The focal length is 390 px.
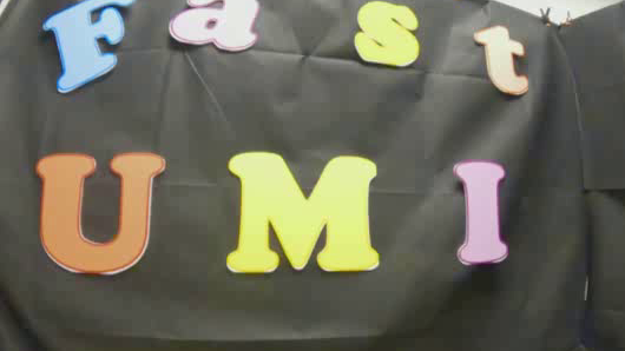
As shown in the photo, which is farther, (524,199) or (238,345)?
(524,199)

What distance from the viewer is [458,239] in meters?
0.84

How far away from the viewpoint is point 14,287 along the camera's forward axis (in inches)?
26.86

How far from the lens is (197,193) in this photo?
78.5cm

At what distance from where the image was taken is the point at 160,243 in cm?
75.5

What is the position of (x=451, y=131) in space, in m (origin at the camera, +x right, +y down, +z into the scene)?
(0.331, -0.132, 0.892)

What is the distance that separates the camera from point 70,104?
788 mm

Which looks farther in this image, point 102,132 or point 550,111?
point 550,111

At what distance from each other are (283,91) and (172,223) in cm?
40.6

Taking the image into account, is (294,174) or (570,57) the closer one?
(294,174)

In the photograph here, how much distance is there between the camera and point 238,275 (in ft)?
2.50

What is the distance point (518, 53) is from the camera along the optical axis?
3.228 ft

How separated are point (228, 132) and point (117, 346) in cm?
59.4

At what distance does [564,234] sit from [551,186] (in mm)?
158

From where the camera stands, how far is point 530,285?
33.47 inches

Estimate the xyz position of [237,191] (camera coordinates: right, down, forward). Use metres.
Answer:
(-0.156, 0.035, 0.799)

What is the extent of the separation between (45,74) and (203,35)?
430 mm

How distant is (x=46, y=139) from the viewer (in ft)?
2.50

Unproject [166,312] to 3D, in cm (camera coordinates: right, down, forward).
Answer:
(-31.3, 31.9, 72.5)

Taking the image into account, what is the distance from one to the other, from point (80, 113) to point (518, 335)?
125.8cm

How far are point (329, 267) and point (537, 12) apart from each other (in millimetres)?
1203
